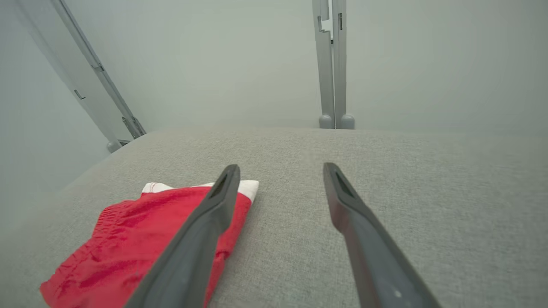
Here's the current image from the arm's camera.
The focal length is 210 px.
In terms of distance to the camera, between the point at (223, 154) and the point at (245, 57) the larger belongs to the point at (245, 57).
The point at (94, 125) has a depth from the camera of 78.3 centimeters.
The camera sees the point at (313, 32) at a depth of 52.6 centimeters.
In camera coordinates, the point at (216, 119) has a depth of 85.7 centimeters.
The point at (257, 109) is at a depth of 74.5 centimeters.
